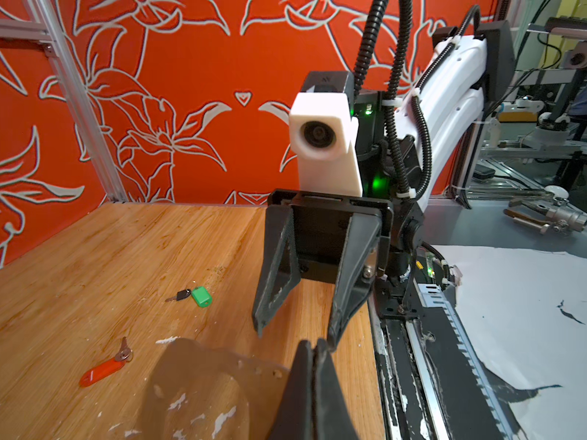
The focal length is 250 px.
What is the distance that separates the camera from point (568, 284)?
0.399 meters

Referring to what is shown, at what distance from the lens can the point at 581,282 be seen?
0.401 metres

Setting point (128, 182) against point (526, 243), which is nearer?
point (526, 243)

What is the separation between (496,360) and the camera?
31.1 centimetres

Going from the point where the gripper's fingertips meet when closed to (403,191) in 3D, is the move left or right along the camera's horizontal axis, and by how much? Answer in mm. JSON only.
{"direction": "right", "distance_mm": 120}

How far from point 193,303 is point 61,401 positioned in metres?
0.170

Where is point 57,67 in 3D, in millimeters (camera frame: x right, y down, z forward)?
(-588, -359, 651)

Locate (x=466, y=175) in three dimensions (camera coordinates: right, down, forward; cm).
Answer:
(46.4, -11.3, 62.6)

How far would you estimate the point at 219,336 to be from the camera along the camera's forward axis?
0.373 metres

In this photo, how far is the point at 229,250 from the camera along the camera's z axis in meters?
0.541

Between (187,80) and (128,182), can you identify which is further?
(128,182)

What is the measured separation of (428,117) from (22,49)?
0.859m

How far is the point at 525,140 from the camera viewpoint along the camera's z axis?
3.132ft

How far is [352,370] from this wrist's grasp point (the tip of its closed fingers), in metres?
0.267

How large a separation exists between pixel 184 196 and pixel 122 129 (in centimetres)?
23.6

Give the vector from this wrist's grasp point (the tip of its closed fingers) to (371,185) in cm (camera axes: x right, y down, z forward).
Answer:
(8.5, -8.6, 18.7)

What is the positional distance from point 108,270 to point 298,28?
639 millimetres

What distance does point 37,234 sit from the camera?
2.064ft

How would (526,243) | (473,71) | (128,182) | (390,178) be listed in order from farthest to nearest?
(128,182) → (526,243) → (473,71) → (390,178)

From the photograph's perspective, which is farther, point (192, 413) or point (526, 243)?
point (526, 243)

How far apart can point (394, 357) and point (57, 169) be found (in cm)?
85.9

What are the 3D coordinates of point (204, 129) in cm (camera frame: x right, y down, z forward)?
(-25.0, -24.1, 71.5)

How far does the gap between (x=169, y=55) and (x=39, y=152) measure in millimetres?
376

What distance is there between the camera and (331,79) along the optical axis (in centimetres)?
14.1

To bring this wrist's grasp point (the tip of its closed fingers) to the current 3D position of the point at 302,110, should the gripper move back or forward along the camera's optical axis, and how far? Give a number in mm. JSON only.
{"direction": "forward", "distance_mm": 34}

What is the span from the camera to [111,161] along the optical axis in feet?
2.584

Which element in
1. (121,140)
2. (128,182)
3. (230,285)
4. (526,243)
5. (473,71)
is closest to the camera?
(473,71)
